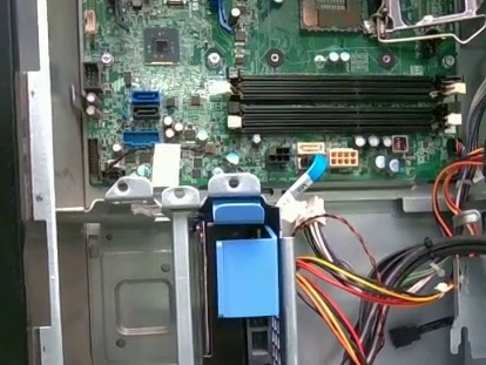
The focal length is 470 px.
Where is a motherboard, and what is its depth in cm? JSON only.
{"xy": [234, 55], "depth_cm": 29.6}
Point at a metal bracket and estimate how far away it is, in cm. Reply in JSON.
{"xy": [387, 20], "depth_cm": 30.1}
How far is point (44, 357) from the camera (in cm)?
13.9
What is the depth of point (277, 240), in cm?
16.4
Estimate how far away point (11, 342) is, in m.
0.133
